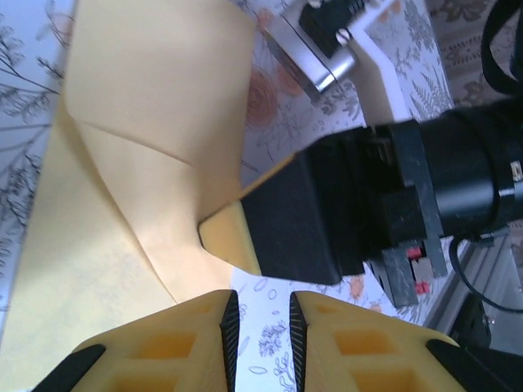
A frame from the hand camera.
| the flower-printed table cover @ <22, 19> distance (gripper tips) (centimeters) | 14.4 |
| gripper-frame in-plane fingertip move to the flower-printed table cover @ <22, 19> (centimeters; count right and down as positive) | -9.7, -7.0 |
